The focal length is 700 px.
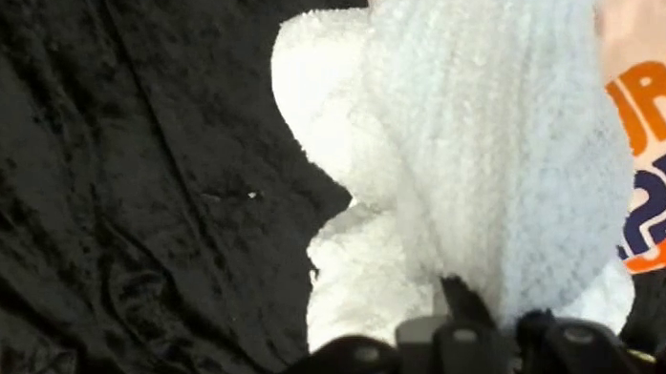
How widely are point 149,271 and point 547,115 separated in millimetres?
404

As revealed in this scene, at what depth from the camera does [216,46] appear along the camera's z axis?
1.497 feet

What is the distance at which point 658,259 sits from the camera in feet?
1.293

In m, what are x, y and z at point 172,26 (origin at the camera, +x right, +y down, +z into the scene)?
(-0.103, -0.103, 0.457)

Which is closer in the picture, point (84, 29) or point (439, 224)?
point (439, 224)

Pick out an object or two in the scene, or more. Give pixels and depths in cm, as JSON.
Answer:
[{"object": "held cloth", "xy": [504, 83], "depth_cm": 15.9}]

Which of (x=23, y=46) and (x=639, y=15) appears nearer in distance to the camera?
(x=639, y=15)

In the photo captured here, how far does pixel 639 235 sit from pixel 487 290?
24.6 centimetres

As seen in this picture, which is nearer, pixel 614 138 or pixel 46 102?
pixel 614 138

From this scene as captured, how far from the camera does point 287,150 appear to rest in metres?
0.469

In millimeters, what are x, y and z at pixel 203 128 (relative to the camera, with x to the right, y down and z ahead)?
(-87, -39, 475)

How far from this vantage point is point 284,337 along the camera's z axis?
1.680 feet

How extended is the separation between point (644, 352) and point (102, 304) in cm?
38.7

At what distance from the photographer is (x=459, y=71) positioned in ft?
0.532

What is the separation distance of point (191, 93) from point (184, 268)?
129 mm

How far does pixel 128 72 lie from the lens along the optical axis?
471 mm

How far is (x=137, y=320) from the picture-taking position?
525 millimetres

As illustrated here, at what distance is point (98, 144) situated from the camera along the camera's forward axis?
49.0cm
